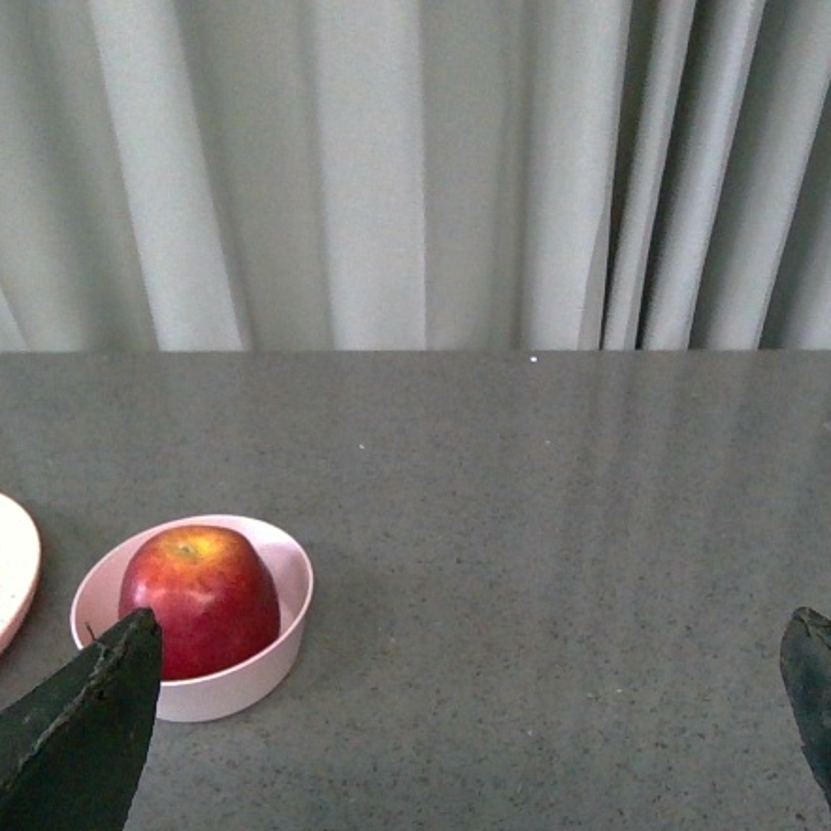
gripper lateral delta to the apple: 10.6 centimeters left
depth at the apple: 34.6 centimeters
